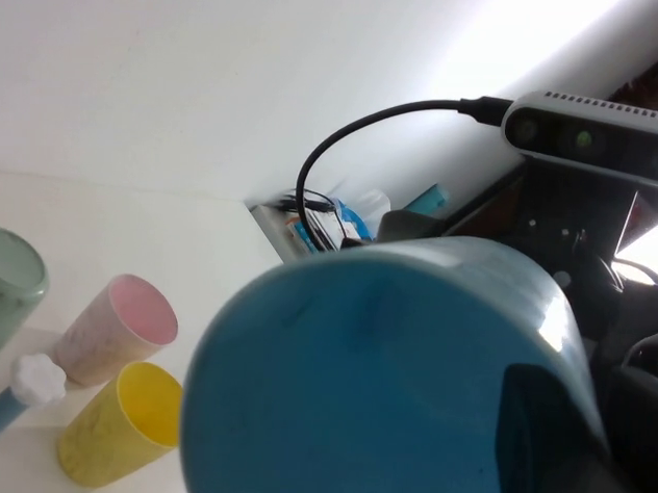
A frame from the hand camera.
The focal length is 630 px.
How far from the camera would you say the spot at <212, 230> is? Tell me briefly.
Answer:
Close to 996mm.
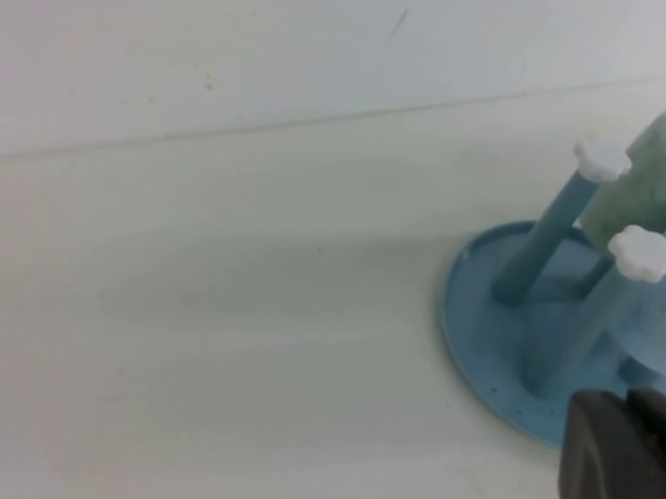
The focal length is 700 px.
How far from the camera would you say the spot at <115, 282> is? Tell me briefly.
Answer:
Close to 502mm.
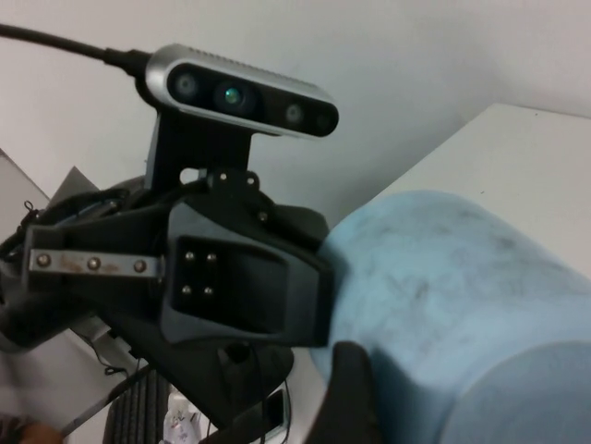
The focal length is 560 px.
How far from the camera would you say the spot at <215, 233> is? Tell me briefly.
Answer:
Close to 173mm.
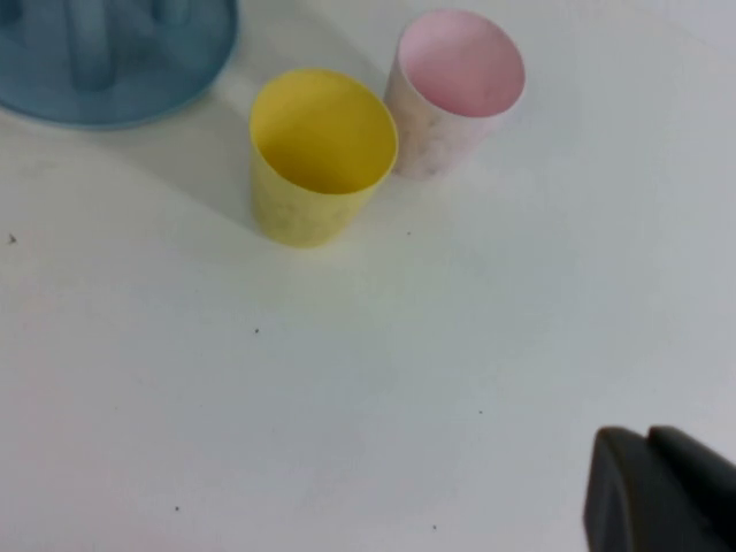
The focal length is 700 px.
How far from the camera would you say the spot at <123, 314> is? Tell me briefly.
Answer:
Close to 377mm.
